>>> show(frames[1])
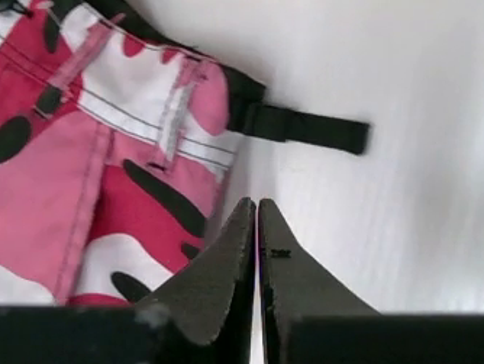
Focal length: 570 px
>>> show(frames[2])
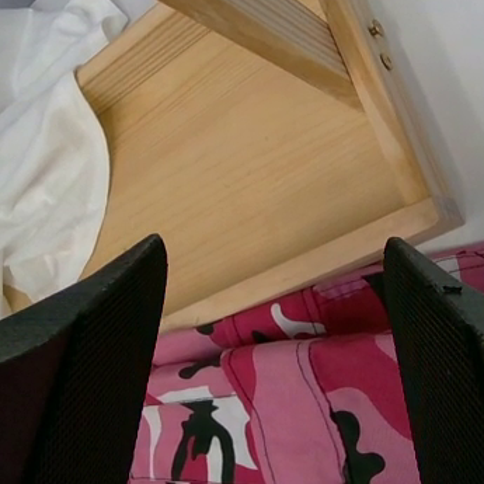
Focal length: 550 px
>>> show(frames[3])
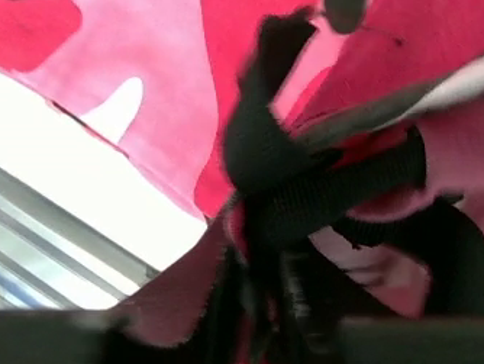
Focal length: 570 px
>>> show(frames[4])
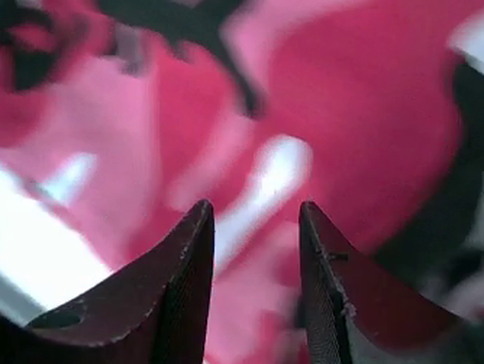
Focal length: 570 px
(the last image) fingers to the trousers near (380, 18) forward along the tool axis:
79 millimetres
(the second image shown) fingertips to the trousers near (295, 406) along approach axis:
22 millimetres
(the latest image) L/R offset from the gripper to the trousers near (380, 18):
43 millimetres to the right
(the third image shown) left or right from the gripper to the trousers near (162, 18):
left
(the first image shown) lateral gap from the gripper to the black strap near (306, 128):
22 millimetres to the right
